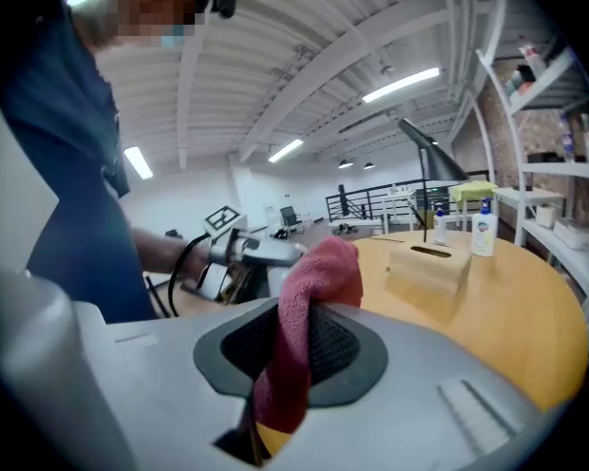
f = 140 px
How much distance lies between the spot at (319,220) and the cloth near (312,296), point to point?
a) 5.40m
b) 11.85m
a)
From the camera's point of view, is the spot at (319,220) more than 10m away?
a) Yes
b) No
b)
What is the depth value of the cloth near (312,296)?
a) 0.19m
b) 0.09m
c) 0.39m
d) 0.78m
b)
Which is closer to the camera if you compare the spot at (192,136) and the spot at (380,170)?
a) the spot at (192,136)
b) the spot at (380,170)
a)
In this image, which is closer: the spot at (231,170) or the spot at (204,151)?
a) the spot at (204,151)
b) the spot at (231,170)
a)
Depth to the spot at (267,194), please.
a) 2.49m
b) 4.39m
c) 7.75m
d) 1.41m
b)
